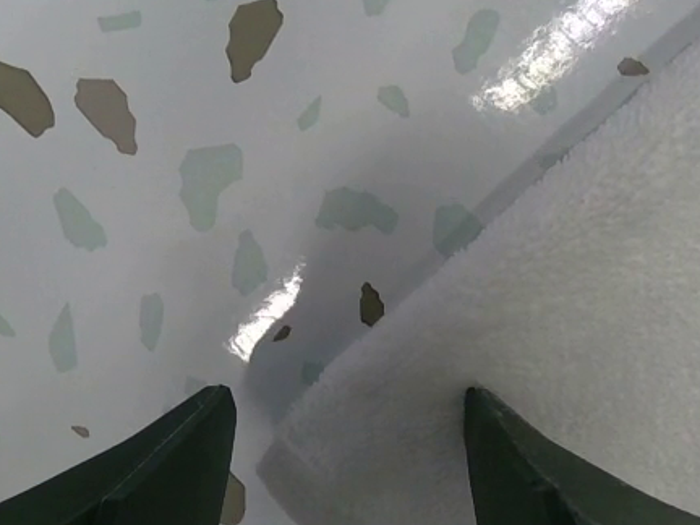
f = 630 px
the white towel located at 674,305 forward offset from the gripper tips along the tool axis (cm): 0.9
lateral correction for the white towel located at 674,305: right
